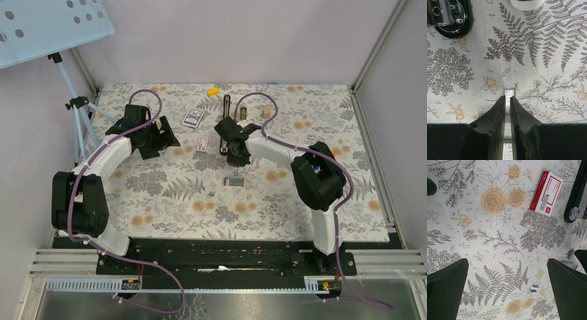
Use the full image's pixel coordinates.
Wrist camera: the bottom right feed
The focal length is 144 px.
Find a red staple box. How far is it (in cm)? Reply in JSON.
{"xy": [546, 191], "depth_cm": 24.2}
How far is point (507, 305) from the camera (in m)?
0.315
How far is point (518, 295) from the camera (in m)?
0.320
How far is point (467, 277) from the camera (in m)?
0.244
